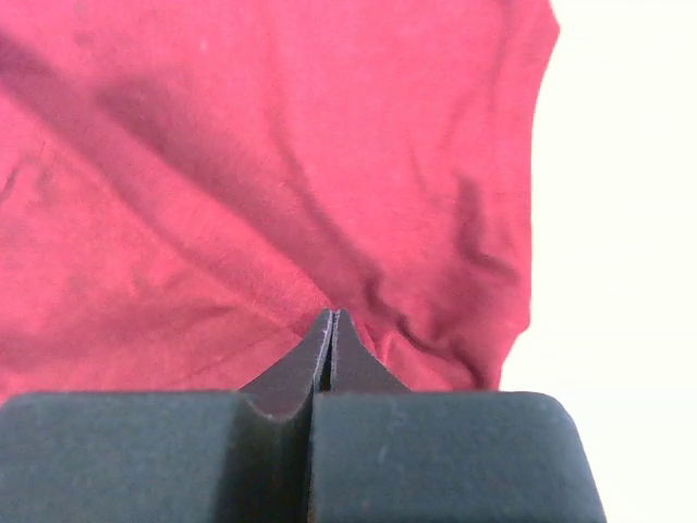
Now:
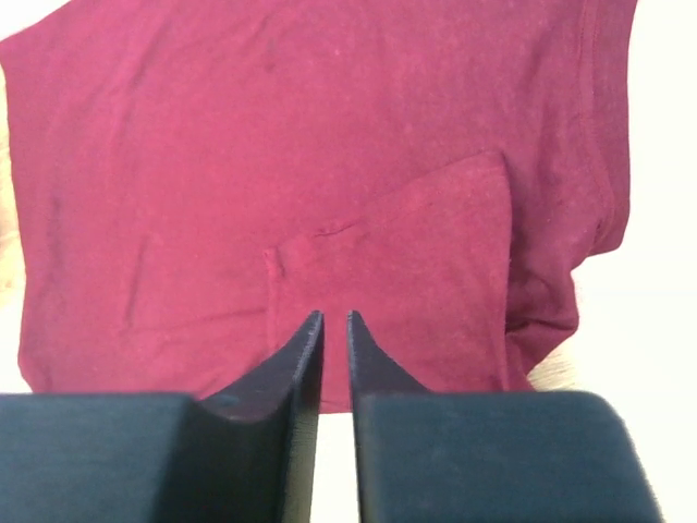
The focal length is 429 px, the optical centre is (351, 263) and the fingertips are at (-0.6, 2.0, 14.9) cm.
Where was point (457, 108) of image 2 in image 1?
[370, 157]
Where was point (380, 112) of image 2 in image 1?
[270, 142]
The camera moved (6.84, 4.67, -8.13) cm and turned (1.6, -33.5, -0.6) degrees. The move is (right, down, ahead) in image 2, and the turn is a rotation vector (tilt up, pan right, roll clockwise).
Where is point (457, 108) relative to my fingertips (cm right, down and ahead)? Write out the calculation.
Same point in image 1: (370, 157)
Lens distortion: small
Without the rotation = (370, 157) rotated by (-1.6, 33.5, 0.6) degrees = (663, 148)
Shift in x = 663 - 457 = 206 px
Pixels from centre = 663 - 351 = 312 px
Depth = (focal length * move right - pixels from centre * move ahead) / shift = (429 * 6.84 - 312 * (-8.13)) / 206 = (2934.36 - (-2536.56)) / 206 = 5470.92 / 206 = 26.6 cm
Right of the camera = (x - centre x) * depth / focal length = (457 - 351) * 26.6 / 429 = 6.6 cm
Down from the camera = (y - centre y) * depth / focal length = (108 - 263) * 26.6 / 429 = -9.6 cm
From the fingertips = (right, down, depth) - fingertips = (6.6, -9.6, 26.6) - (-0.6, 2.0, 14.9) = (7.2, -11.6, 11.7) cm
Between the fingers? no
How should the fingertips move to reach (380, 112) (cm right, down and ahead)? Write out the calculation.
Same point in image 1: (270, 142)
Lens distortion: small
Without the rotation = (270, 142) rotated by (-1.6, 33.5, 0.6) degrees = (532, 148)
Shift in x = 532 - 380 = 152 px
Pixels from centre = 532 - 351 = 181 px
Depth = (focal length * move right - pixels from centre * move ahead) / shift = (429 * 6.84 - 181 * (-8.13)) / 152 = (2934.36 - (-1471.53)) / 152 = 4405.89 / 152 = 29.0 cm
Right of the camera = (x - centre x) * depth / focal length = (380 - 351) * 29.0 / 429 = 2.0 cm
Down from the camera = (y - centre y) * depth / focal length = (112 - 263) * 29.0 / 429 = -10.2 cm
From the fingertips = (right, down, depth) - fingertips = (2.0, -10.2, 29.0) - (-0.6, 2.0, 14.9) = (2.6, -12.2, 14.1) cm
Between the fingers? no
